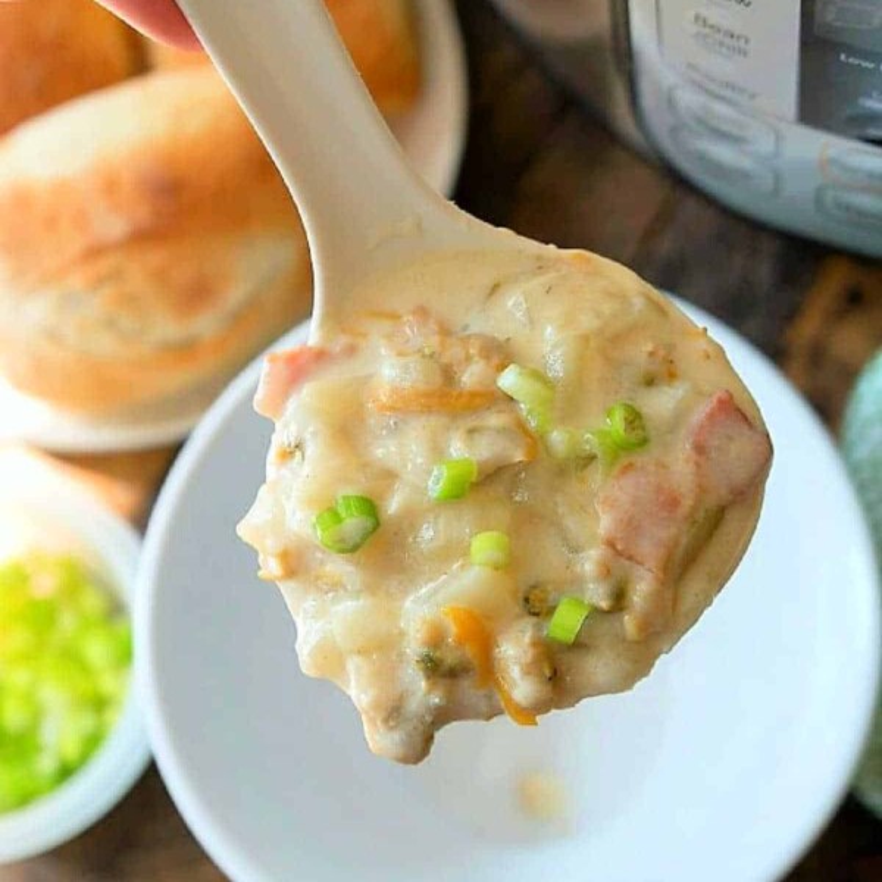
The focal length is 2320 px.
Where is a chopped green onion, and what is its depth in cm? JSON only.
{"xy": [347, 524], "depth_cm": 37.0}
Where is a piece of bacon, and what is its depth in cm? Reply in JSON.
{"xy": [646, 512], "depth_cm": 37.2}
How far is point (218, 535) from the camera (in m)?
0.475
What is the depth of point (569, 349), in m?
0.380
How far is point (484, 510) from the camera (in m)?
0.375
